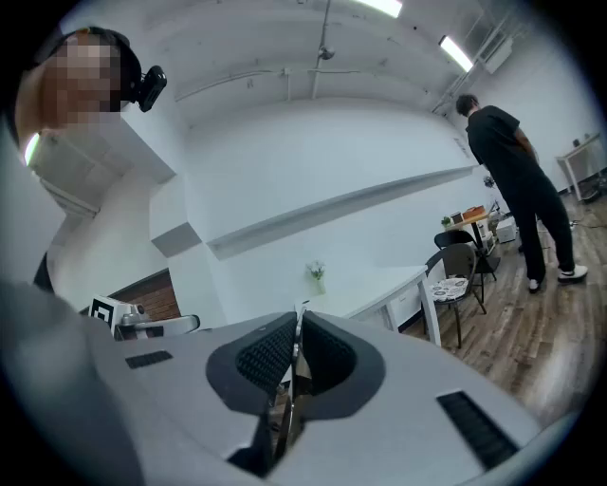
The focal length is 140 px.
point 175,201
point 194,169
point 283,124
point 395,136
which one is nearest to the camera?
point 175,201

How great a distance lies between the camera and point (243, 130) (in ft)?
4.291

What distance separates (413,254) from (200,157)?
2.526 m

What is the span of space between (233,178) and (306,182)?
667 millimetres

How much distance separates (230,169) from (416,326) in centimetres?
238.4

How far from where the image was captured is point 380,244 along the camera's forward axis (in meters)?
1.337

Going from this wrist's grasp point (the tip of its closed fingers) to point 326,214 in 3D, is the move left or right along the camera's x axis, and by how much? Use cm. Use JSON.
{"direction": "right", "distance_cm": 22.8}

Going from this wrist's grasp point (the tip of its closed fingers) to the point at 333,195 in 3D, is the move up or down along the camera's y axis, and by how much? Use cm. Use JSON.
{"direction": "up", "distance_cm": 46.0}

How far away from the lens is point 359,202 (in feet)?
4.623

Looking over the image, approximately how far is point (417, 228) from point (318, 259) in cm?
126.8

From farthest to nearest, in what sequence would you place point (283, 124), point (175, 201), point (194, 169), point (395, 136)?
1. point (395, 136)
2. point (283, 124)
3. point (194, 169)
4. point (175, 201)

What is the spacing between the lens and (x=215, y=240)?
42.26 inches

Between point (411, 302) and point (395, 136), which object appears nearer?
point (411, 302)

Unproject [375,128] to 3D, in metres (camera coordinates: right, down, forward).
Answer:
(0.957, -1.510, 1.509)

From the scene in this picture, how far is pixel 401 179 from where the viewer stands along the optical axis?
1.373 metres

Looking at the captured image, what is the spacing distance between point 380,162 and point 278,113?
1.374 m

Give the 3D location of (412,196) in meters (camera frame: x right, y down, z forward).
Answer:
(1.362, -0.556, 1.507)

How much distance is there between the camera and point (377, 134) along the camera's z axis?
58.38 inches

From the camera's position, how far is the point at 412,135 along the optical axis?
5.259 ft

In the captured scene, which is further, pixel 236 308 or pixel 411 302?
pixel 411 302

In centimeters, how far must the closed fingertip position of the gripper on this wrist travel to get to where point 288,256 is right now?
114.0

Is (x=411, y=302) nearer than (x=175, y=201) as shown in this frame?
No

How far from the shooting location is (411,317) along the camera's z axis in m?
1.189

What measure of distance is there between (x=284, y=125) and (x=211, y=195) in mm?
1115

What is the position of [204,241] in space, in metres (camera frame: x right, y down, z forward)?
(-0.807, 0.003, 1.029)

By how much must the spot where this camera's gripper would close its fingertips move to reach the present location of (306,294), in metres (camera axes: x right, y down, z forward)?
(0.034, 0.407, 1.078)

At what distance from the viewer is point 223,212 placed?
43.26 inches
